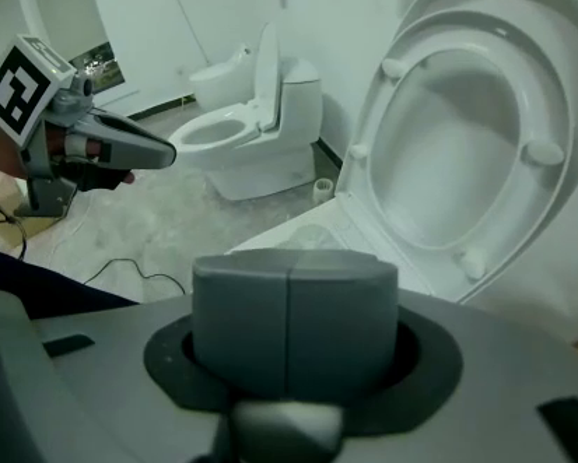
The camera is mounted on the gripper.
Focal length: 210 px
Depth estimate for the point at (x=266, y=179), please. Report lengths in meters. 1.107
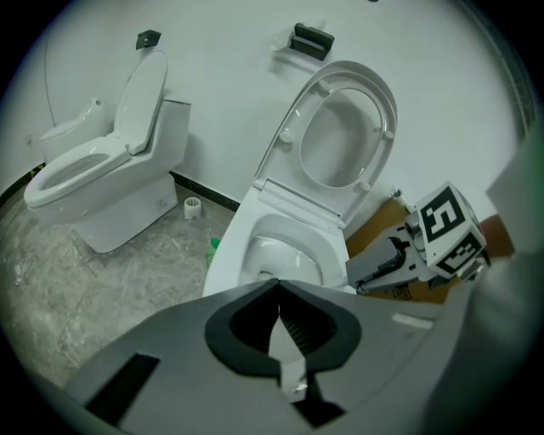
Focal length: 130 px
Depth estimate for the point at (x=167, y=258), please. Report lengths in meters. 0.498
